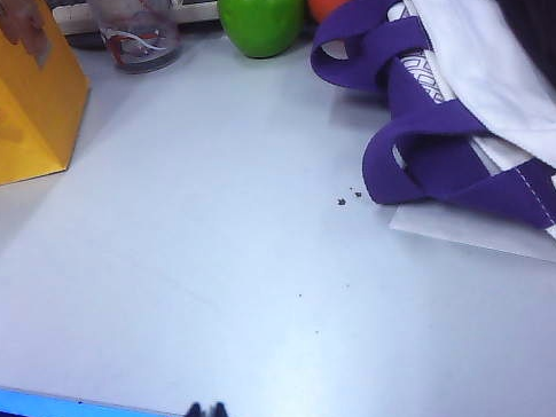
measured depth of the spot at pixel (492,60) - 321 millimetres.
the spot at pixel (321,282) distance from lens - 271 millimetres.
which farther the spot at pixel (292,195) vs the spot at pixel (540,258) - The spot at pixel (292,195).
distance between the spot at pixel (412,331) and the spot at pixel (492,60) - 179 millimetres.
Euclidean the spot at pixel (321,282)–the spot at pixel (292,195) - 77 millimetres.
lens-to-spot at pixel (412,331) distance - 240 millimetres.
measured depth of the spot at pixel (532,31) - 332 millimetres.
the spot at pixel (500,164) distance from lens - 264 millimetres.
